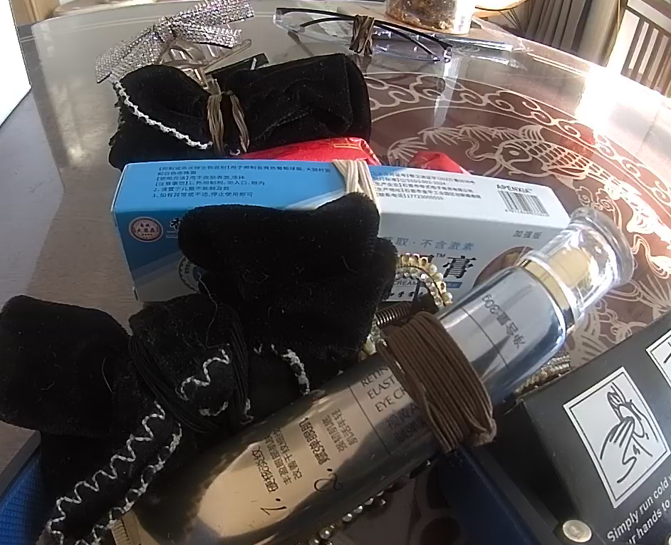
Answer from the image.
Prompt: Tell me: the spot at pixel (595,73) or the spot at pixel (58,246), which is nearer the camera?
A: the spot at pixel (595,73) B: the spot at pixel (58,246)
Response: B

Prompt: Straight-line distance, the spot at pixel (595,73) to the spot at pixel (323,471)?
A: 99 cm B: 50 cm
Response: B

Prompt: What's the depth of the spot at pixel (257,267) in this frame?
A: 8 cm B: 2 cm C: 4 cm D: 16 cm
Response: A

